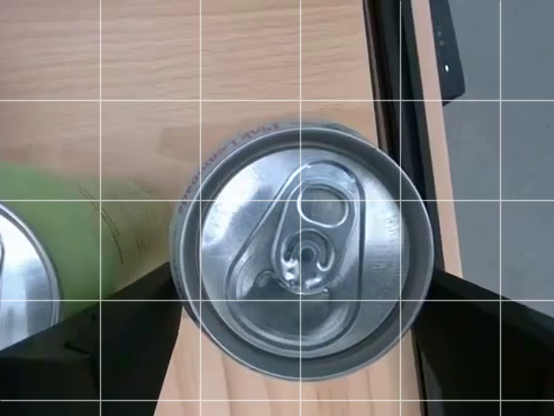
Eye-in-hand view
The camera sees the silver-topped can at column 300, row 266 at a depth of 8.7 cm.
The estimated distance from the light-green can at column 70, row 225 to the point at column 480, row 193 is 116.1 cm.
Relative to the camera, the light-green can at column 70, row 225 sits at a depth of 8.8 cm.
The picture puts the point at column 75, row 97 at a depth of 19.9 cm.
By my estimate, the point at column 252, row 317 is 8.7 cm from the camera.
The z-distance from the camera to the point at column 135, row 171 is 20.3 cm.
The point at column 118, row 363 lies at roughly 6.7 cm from the camera.
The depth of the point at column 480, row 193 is 106.9 cm.
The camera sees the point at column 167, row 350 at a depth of 9.0 cm.
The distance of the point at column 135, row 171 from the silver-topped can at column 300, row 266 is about 14.7 cm.
